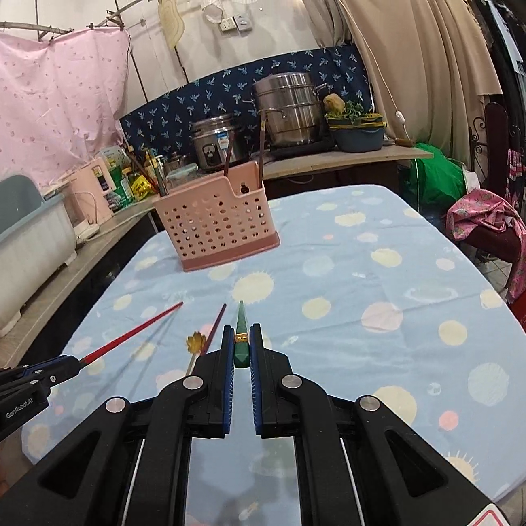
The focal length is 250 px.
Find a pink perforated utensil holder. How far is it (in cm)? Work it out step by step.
Position in the image: (215, 223)
Endpoints: (169, 234), (267, 202)
Size in pixels = √((267 - 169)² + (234 - 202)²) = 103 px
Physical size ≈ 18.0 cm
Depth = focal length × physical size / size in pixels = 250 × 18.0 / 103 = 43.7 cm
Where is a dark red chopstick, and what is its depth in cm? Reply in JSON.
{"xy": [85, 360], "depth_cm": 19.8}
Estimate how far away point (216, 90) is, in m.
1.094
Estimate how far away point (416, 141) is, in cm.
100.8
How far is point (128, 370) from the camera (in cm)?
29.0
